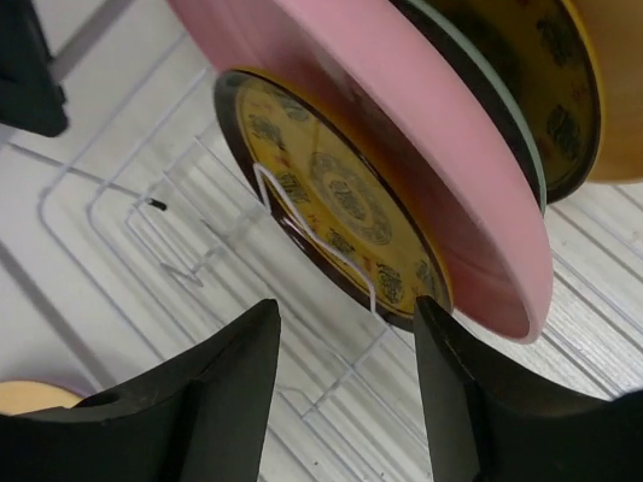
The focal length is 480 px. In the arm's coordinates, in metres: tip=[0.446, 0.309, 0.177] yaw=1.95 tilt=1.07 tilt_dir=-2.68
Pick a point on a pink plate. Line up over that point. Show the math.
Pink plate: at (300, 17)
Going straight down, the gripper lands at: (387, 319)
Gap right in the picture ≈ 0.004 m
Gap up in the picture ≈ 0.053 m
Picture right, in the arm's axes = (cos(yaw), sin(yaw)) = (cos(1.95), sin(1.95)) = (-0.370, 0.929)
Picture up, in the arm's axes = (-sin(yaw), cos(yaw)) = (-0.929, -0.370)
Move = gap right · picture right + gap up · picture up = 0.004 · (-0.370, 0.929) + 0.053 · (-0.929, -0.370) = (-0.051, -0.016) m
Goal = tip + move = (0.446, 0.309) + (-0.051, -0.016) = (0.395, 0.293) m
Distance to move = √((-0.051)² + (-0.016)²) = 0.053 m
Lined up already (within 0.02 m)? 0.053 ≥ 0.02, so no
